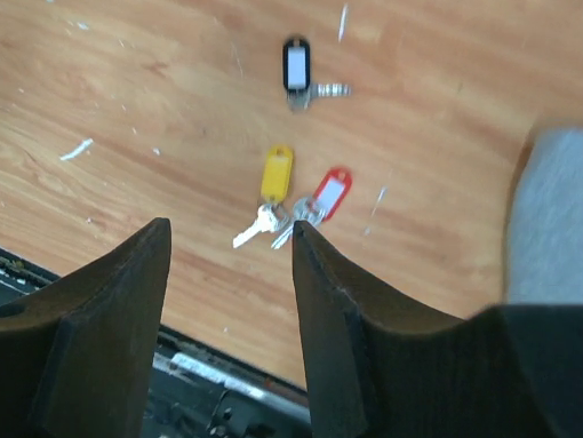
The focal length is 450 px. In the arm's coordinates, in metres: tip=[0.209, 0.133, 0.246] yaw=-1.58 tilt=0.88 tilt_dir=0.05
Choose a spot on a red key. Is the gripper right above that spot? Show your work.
Red key: at (333, 190)
Spot straight below the gripper: (261, 199)
Error right in the picture ≈ 0.059 m
Error up in the picture ≈ 0.008 m
Picture right, in the arm's axes = (cos(yaw), sin(yaw)) = (cos(-1.58), sin(-1.58)) = (-0.009, -1.000)
Picture up, in the arm's axes = (-sin(yaw), cos(yaw)) = (1.000, -0.009)
Move = error right × picture right + error up × picture up = 0.059 × (-0.009, -1.000) + 0.008 × (1.000, -0.009) = (0.007, -0.059) m
Goal = tip + move = (0.209, 0.133) + (0.007, -0.059) = (0.216, 0.074) m
Length of the move = √(0.007² + (-0.059)²) = 0.059 m
Lined up (within 0.02 m)? 0.059 ≥ 0.02, so no
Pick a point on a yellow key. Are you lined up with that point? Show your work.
Yellow key: at (279, 161)
Spot straight below the gripper: (261, 199)
Error right in the picture ≈ 0.015 m
Error up in the picture ≈ 0.031 m
Picture right, in the arm's axes = (cos(yaw), sin(yaw)) = (cos(-1.58), sin(-1.58)) = (-0.009, -1.000)
Picture up, in the arm's axes = (-sin(yaw), cos(yaw)) = (1.000, -0.009)
Move = error right × picture right + error up × picture up = 0.015 × (-0.009, -1.000) + 0.031 × (1.000, -0.009) = (0.031, -0.015) m
Goal = tip + move = (0.209, 0.133) + (0.031, -0.015) = (0.240, 0.118) m
Length of the move = √(0.031² + (-0.015)²) = 0.034 m
Lined up (within 0.02 m)? 0.034 ≥ 0.02, so no
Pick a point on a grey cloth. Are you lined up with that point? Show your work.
Grey cloth: at (564, 224)
Spot straight below the gripper: (261, 199)
Error right in the picture ≈ 0.229 m
Error up in the picture ≈ -0.017 m
Picture right, in the arm's axes = (cos(yaw), sin(yaw)) = (cos(-1.58), sin(-1.58)) = (-0.009, -1.000)
Picture up, in the arm's axes = (-sin(yaw), cos(yaw)) = (1.000, -0.009)
Move = error right × picture right + error up × picture up = 0.229 × (-0.009, -1.000) + (-0.017) × (1.000, -0.009) = (-0.019, -0.229) m
Goal = tip + move = (0.209, 0.133) + (-0.019, -0.229) = (0.190, -0.096) m
Length of the move = √((-0.019)² + (-0.229)²) = 0.230 m
Lined up (within 0.02 m)? 0.230 ≥ 0.02, so no
